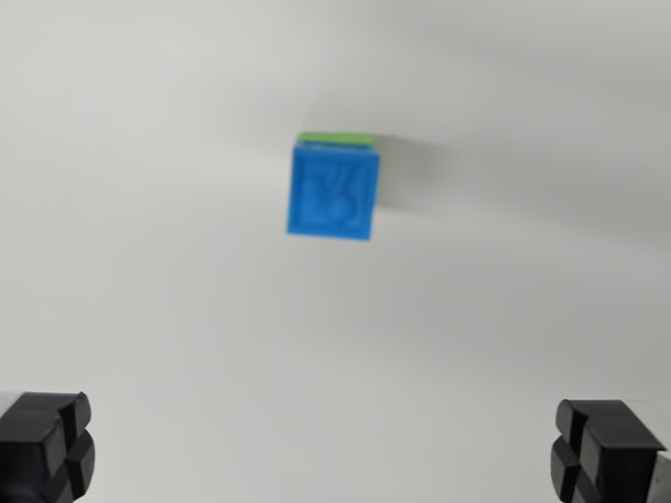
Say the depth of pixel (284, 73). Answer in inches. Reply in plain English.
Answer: Seen from the camera, pixel (284, 73) lies at a depth of 17.4 in.
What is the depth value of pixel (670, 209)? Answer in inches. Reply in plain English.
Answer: Pixel (670, 209) appears at a camera distance of 18.5 in.
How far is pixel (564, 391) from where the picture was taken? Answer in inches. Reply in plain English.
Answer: Pixel (564, 391) has a depth from the camera of 20.2 in.
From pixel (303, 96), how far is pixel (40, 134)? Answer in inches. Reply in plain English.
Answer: A straight line from pixel (303, 96) to pixel (40, 134) would be 8.1 in long.
